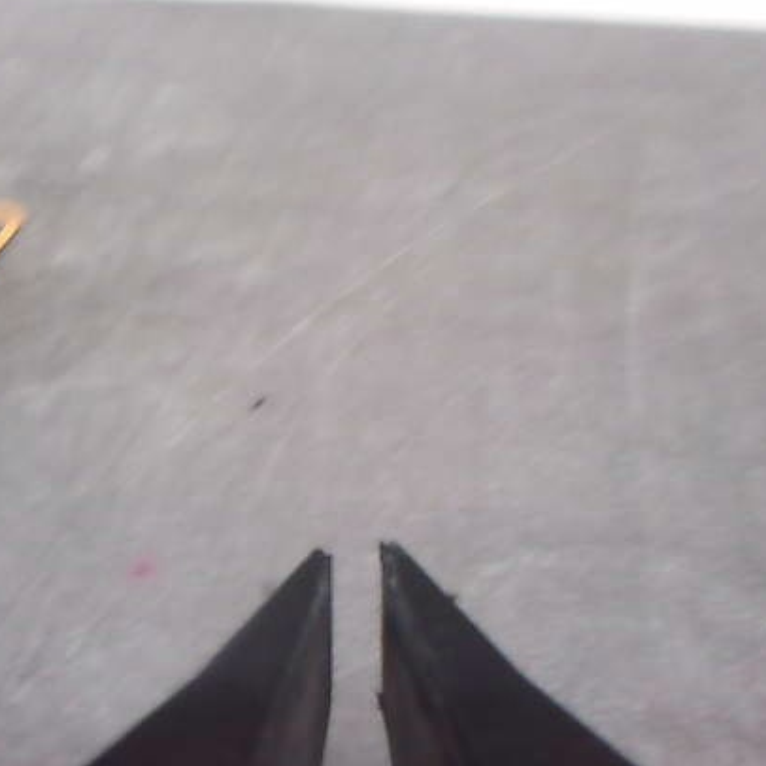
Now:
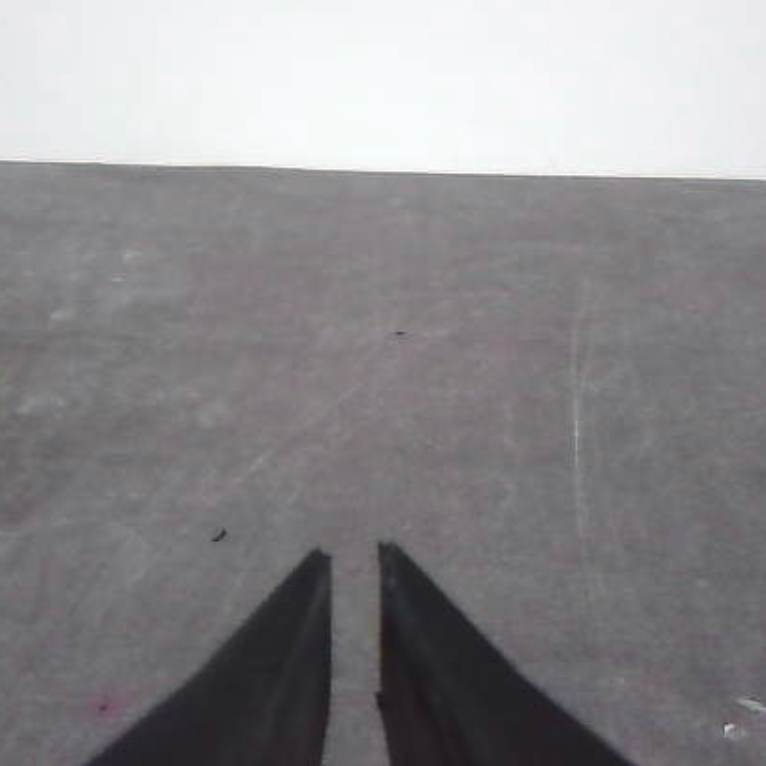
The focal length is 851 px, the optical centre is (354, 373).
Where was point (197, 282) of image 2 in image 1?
[234, 129]
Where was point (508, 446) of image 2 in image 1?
[561, 320]
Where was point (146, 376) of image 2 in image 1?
[181, 231]
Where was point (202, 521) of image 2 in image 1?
[241, 386]
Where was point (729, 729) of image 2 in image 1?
out of view
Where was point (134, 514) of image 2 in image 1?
[171, 376]
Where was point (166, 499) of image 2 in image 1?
[203, 362]
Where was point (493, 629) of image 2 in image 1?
[538, 510]
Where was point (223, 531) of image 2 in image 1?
[262, 397]
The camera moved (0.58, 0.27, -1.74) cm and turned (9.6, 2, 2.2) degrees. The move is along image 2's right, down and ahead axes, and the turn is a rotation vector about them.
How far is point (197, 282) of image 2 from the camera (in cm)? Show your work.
Match in image 1: (234, 129)
Lens distortion: small
Corrected for the turn = (234, 129) rotated by (-9.6, -2, -2.2) degrees = (202, 282)
Disparity in x = 202 - 197 = 5 px, too small to triangulate
Depth ~ 50.2 cm
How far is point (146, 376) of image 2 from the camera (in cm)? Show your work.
Match in image 1: (181, 231)
Lens distortion: small
Corrected for the turn = (181, 231) rotated by (-9.6, -2, -2.2) degrees = (150, 382)
Disparity in y = 382 - 376 = 6 px, too small to triangulate
Depth ~ 40.9 cm
